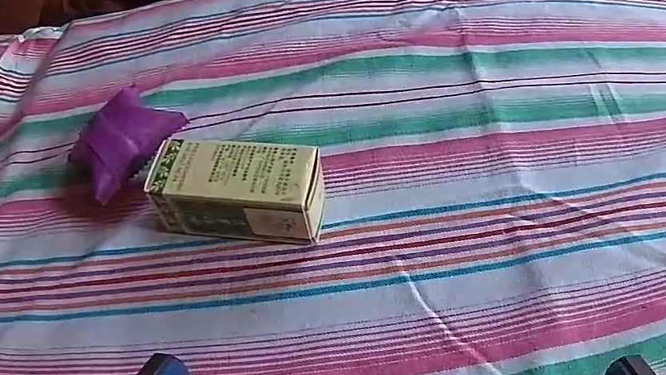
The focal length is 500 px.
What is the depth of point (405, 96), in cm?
25.7
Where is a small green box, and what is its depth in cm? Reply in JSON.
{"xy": [212, 188], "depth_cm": 18.6}
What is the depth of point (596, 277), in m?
0.197
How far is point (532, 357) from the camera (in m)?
0.178
